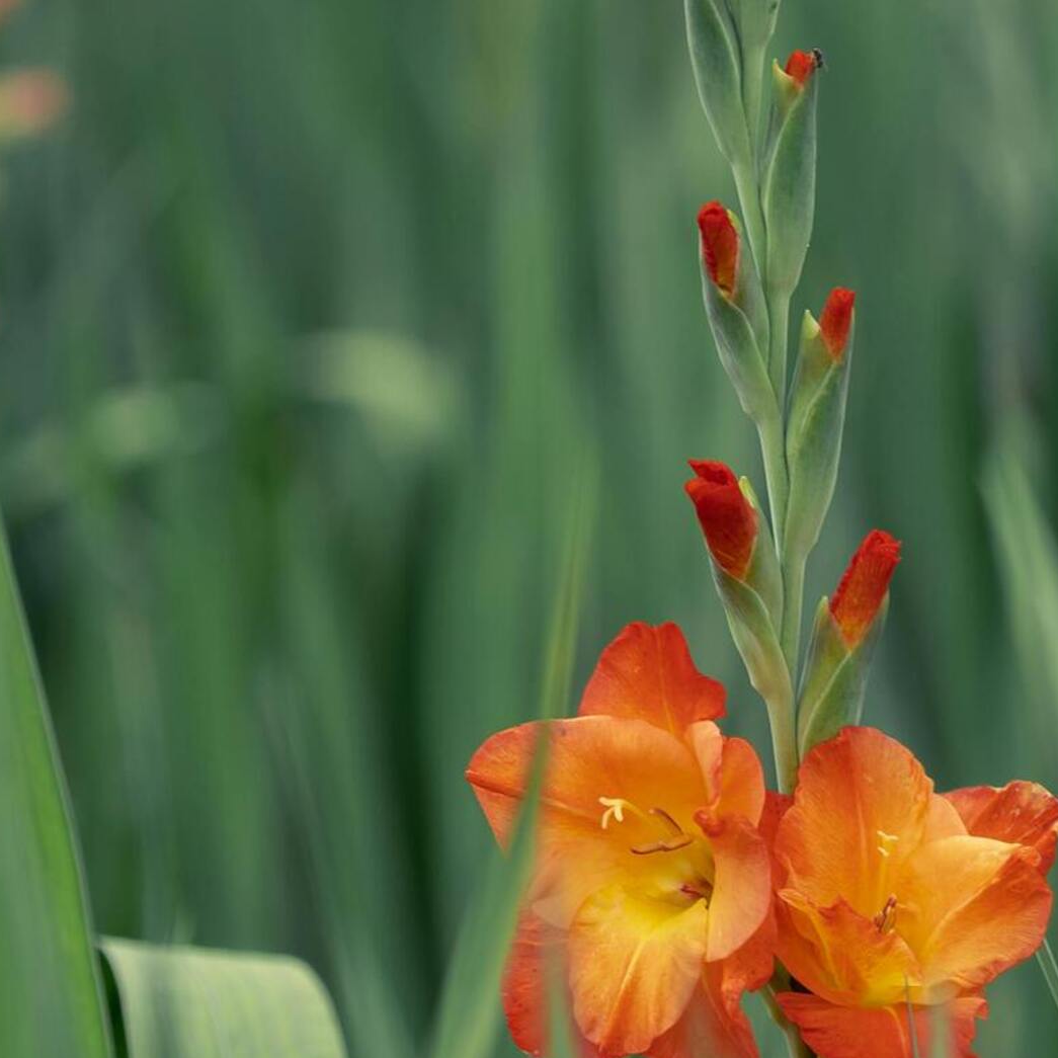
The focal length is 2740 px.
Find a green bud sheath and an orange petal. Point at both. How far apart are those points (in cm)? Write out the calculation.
Green bud sheath: pixel (814, 436), depth ≈ 52.2 cm
Orange petal: pixel (582, 801), depth ≈ 53.2 cm
Gap in the image plane ≈ 8.3 cm
Depth gap = 53.2 − 52.2 = 1.0 cm
Total distance = √(gap in the image plane² + depth gap²) = √(8.3² + 1.0²) = 8.4 cm
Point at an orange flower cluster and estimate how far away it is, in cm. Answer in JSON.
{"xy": [753, 876], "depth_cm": 48.6}
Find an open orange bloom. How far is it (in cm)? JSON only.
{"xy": [639, 864], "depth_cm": 53.9}
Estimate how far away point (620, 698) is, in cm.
53.5
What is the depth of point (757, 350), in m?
0.530
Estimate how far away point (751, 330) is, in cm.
52.8
